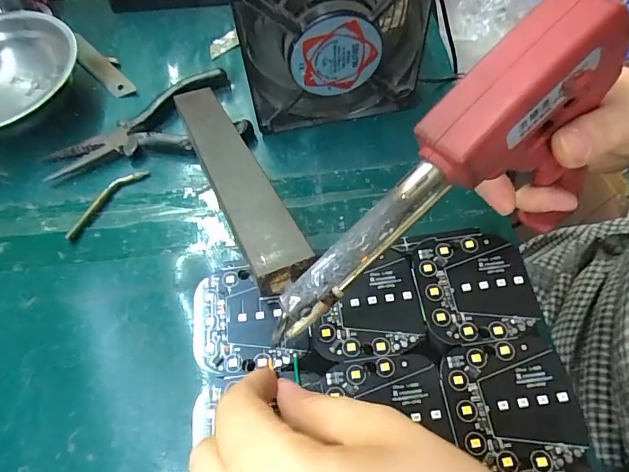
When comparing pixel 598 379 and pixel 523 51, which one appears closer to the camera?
pixel 523 51

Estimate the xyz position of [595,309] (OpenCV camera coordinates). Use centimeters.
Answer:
(20.7, 5.4, 32.5)

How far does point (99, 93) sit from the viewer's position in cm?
36.3

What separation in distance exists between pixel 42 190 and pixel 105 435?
18.2 centimetres

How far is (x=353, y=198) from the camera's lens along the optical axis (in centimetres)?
31.0

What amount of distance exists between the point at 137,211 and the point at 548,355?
267 mm

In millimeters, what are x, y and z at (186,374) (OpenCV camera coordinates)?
(-75, 80, 256)

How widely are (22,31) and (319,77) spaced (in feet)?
0.827

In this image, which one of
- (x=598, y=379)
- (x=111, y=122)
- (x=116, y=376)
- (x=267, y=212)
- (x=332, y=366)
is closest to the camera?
(x=332, y=366)

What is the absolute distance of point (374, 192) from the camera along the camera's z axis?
1.019 feet

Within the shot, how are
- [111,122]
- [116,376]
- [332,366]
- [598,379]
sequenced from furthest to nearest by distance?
[111,122]
[598,379]
[116,376]
[332,366]

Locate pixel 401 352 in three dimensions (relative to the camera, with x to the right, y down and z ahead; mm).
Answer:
(40, 53, 201)

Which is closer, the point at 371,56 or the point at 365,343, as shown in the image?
the point at 365,343

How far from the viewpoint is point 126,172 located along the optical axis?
32.7 centimetres

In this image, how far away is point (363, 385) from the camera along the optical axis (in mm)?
195

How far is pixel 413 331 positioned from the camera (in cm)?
20.6

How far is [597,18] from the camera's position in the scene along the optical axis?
0.503ft

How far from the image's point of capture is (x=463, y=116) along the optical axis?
163mm

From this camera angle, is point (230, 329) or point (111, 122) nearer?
point (230, 329)

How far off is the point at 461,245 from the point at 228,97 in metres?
0.229

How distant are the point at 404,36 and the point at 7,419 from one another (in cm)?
35.0

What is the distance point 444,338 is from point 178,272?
172 mm

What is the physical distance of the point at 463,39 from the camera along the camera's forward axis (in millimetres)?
534
